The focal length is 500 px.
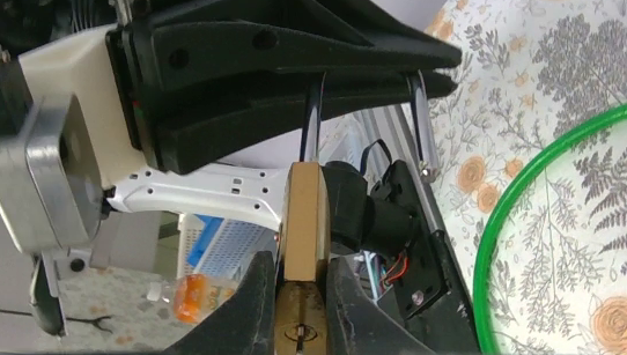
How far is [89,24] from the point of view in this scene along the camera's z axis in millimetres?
223

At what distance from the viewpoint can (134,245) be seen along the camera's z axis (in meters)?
2.591

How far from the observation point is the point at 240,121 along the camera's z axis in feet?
0.656

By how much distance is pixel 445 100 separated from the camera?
1.989ft

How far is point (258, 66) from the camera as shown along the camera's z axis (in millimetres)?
187

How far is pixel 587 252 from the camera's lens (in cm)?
38.6

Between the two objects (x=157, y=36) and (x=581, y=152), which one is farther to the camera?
(x=581, y=152)

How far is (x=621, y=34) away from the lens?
41.9cm

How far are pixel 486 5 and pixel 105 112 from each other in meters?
0.524

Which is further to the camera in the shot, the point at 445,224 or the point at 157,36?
the point at 445,224

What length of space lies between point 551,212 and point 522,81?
147 mm

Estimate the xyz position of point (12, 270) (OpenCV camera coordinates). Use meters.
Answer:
(-1.364, 0.419, 2.212)

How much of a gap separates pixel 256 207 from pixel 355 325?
1.359 feet

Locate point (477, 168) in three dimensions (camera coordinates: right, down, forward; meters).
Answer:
(0.171, -0.009, 0.525)

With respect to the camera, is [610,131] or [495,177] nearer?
[610,131]

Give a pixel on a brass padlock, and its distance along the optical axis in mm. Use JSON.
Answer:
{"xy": [304, 228], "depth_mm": 136}

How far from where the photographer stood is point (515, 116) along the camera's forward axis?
1.633 feet

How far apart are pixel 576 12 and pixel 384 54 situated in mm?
366
